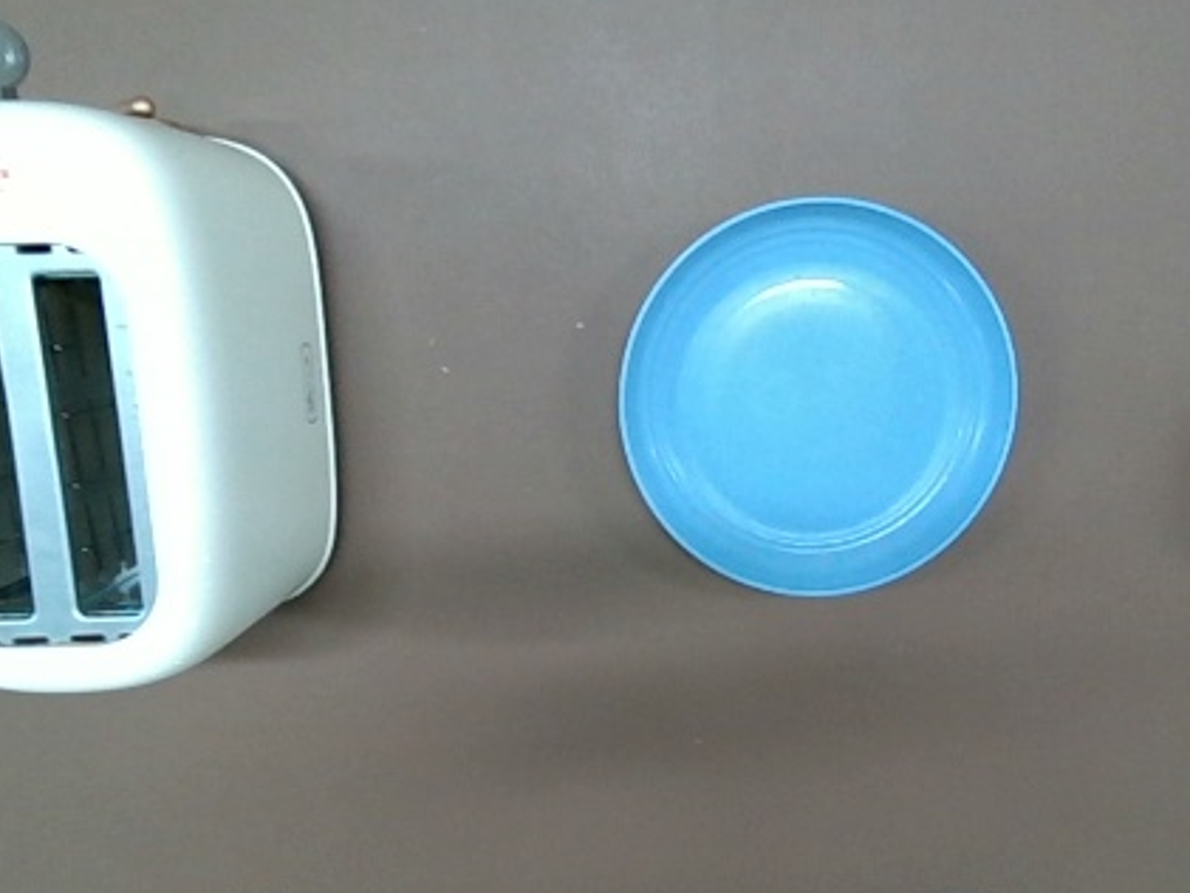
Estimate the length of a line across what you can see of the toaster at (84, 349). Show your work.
Physical size ≈ 21.4 cm
Edges: (60, 104), (118, 683)
Size in pixels = sqrt((118 - 60)^2 + (683 - 104)^2) = 582 px
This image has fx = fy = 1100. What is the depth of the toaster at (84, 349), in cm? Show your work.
Depth = focal length * physical size / size in pixels = 1100 * 21.4 / 582 = 40.4 cm
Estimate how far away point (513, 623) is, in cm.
58.7
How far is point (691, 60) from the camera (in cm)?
53.4
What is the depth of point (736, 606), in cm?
58.8
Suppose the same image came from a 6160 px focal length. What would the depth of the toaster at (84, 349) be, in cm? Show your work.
Depth = focal length * physical size / size in pixels = 6160 * 21.4 / 582 = 226.5 cm
